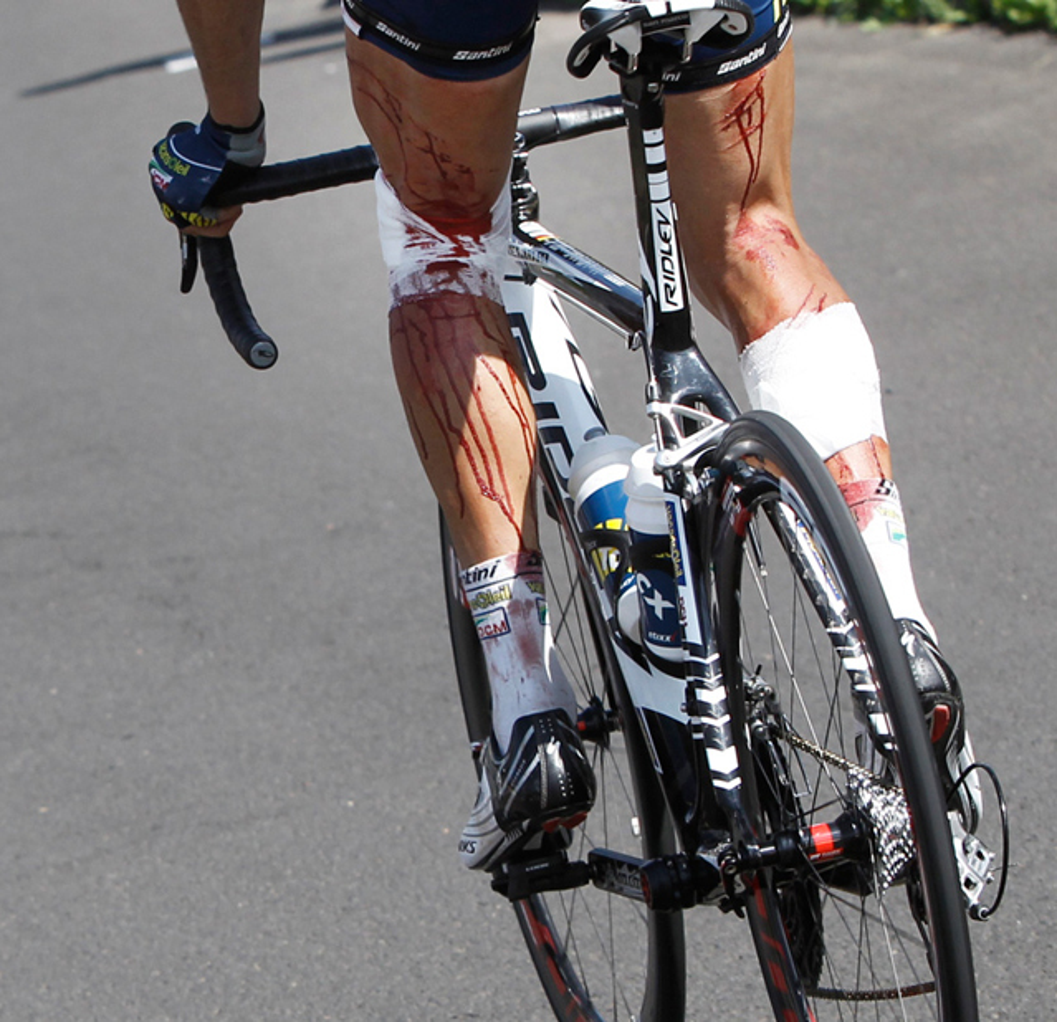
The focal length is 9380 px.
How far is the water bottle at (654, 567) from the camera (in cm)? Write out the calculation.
Opposite edges: (638, 448), (666, 661)
Real size ≈ 17.0 cm
Apparent size = √((666 - 638)² + (661 - 448)²) = 215 px
Distance from the camera = focal length × real size / apparent size = 9380 × 17.0 / 215 = 741.7 cm
